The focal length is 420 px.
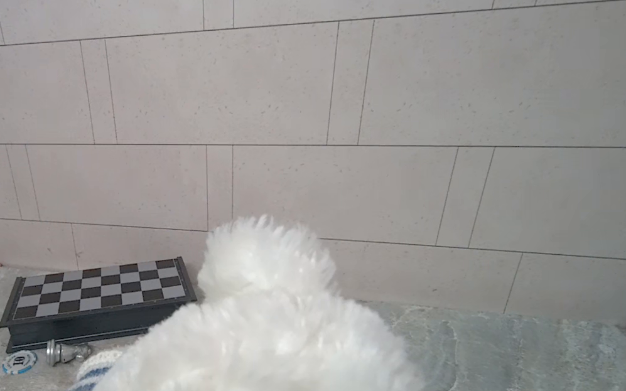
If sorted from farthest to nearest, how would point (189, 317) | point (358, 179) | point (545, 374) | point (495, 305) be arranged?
point (495, 305) → point (358, 179) → point (545, 374) → point (189, 317)

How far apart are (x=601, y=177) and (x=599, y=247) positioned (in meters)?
0.082

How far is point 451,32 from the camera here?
57.1 centimetres

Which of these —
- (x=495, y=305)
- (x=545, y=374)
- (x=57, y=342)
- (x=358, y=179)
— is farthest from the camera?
(x=495, y=305)

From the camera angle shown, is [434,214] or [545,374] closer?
[545,374]

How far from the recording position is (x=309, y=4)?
21.85 inches

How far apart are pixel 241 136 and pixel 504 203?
33.3 centimetres

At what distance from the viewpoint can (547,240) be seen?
2.086ft

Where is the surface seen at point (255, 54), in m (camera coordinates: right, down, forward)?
(-0.078, -0.162, 0.568)

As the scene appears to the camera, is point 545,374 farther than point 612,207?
No

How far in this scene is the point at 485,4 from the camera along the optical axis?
22.24 inches

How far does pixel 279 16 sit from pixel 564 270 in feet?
1.505

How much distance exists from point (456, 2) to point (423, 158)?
15.6cm

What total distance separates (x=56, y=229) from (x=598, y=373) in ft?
2.408

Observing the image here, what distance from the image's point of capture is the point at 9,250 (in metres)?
0.637

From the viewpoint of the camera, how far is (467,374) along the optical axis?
51.1 cm

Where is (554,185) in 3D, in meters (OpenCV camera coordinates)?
(0.263, -0.001, 0.618)

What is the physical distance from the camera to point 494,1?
56.4 centimetres

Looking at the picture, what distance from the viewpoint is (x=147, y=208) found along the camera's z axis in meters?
0.623

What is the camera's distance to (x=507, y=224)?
63.1cm

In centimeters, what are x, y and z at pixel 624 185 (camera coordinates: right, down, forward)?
(32.6, 0.0, 61.7)

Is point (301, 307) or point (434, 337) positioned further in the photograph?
point (434, 337)

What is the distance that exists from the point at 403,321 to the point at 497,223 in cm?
16.2
